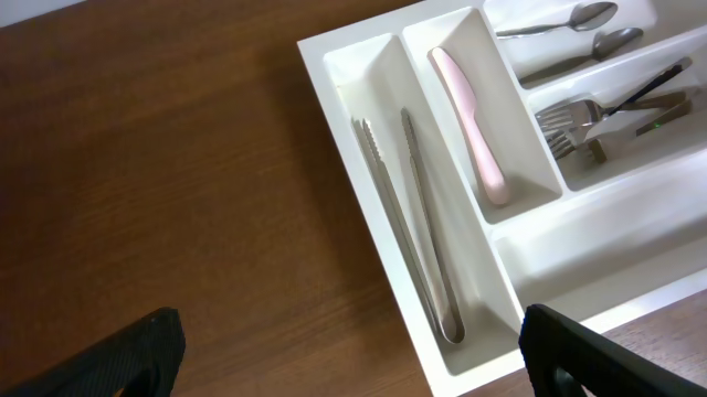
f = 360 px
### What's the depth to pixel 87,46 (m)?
0.373

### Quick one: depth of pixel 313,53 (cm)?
32.6

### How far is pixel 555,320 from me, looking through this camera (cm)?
8.2

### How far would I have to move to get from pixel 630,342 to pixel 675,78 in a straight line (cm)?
28.7

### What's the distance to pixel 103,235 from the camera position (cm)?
34.5

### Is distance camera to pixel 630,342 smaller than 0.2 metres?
No

